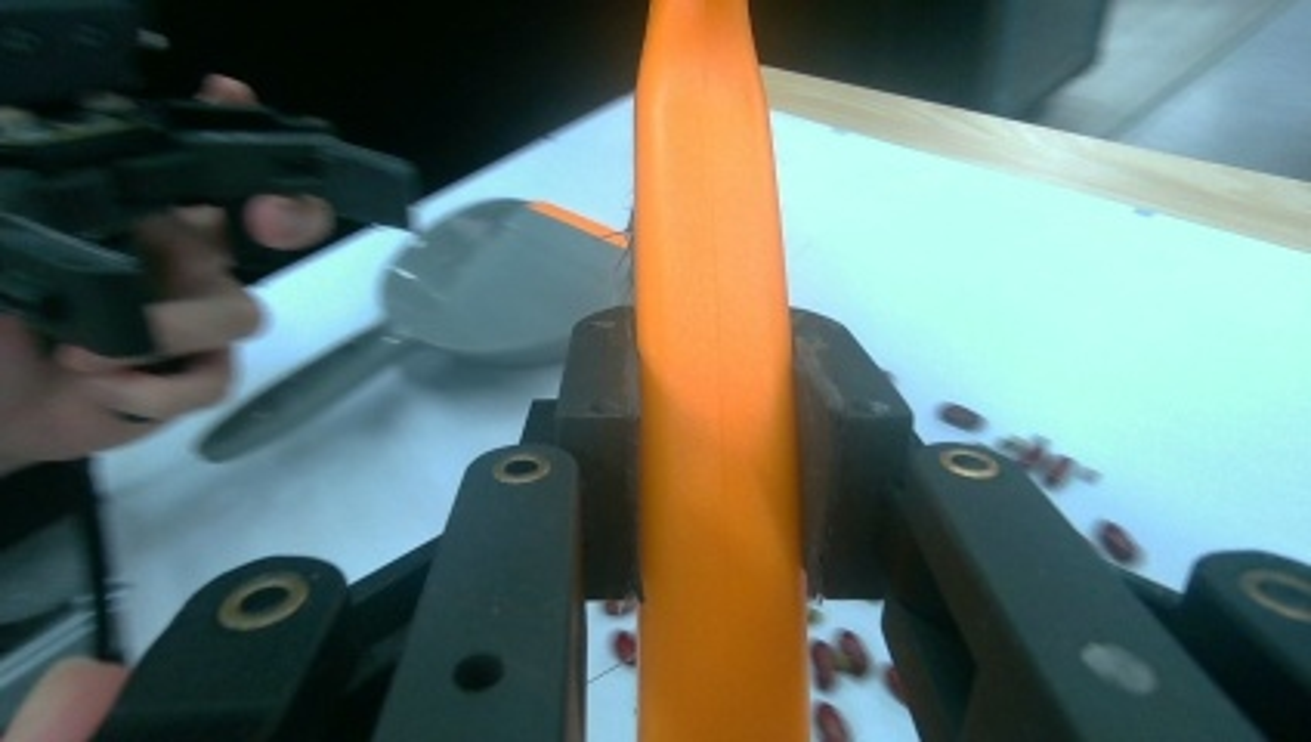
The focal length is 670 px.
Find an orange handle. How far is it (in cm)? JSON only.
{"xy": [721, 666], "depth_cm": 7.8}
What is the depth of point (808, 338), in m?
0.10
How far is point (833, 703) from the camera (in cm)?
20.8
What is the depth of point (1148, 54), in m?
1.88
